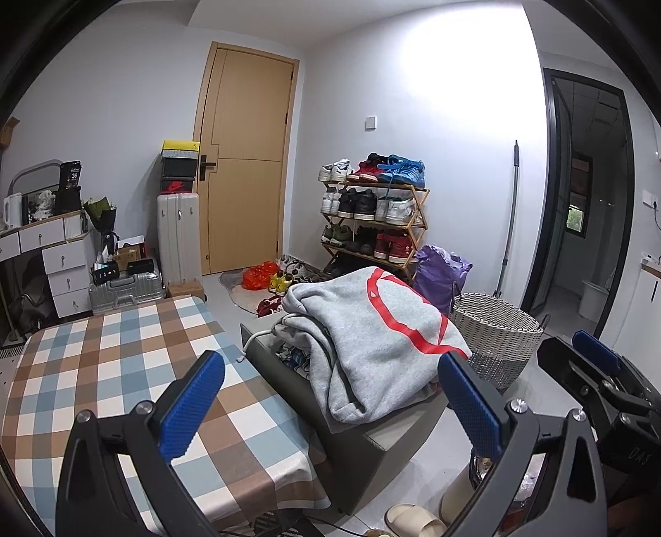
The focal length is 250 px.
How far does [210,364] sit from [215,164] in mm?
1976

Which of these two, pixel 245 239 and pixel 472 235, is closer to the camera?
pixel 472 235

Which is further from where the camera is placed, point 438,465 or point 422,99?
point 422,99

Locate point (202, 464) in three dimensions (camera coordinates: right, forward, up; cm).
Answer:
(-13.7, 19.4, -19.6)

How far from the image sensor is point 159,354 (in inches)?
13.81

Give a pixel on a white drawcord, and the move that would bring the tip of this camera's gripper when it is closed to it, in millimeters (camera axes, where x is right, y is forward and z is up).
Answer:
[250,340], offset (-130, 261, -61)

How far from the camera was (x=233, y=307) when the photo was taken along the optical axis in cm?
147.6

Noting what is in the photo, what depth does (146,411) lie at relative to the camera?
0.057 metres

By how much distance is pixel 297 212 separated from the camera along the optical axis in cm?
210.0

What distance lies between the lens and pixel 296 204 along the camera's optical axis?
2093mm

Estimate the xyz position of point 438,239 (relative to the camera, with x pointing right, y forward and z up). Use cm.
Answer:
(53.5, 116.7, 21.0)

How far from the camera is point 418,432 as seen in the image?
30.5 centimetres

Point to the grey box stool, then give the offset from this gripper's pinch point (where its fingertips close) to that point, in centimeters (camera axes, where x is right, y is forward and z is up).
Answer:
(372, 450), offset (4.7, 10.5, -15.3)

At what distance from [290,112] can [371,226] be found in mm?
1428

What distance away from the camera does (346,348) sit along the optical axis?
265 millimetres

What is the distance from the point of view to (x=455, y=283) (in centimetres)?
89.2

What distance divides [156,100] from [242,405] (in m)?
2.006

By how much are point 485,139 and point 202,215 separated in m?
1.886

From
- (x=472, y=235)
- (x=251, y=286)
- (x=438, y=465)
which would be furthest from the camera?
(x=251, y=286)
